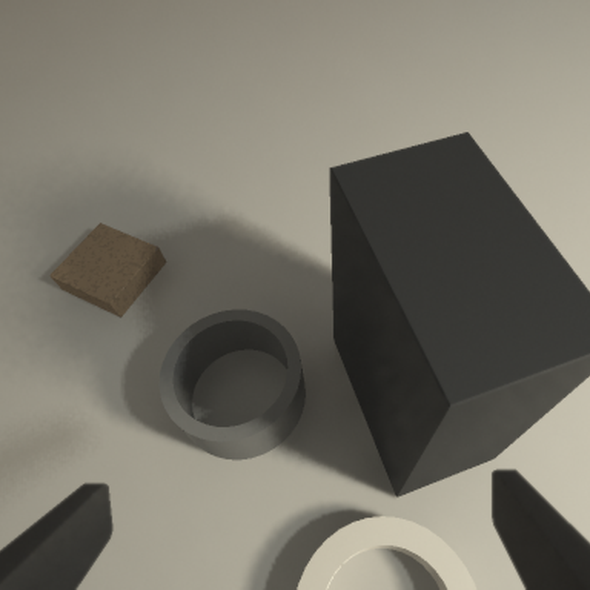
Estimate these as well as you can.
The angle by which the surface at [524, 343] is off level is 0 deg.
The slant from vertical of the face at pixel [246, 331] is 0 deg.
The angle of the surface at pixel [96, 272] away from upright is 90 deg.
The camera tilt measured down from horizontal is 58 deg.
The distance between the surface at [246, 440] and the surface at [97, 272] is 0.200 metres.
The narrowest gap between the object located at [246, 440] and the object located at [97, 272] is 0.080 metres.
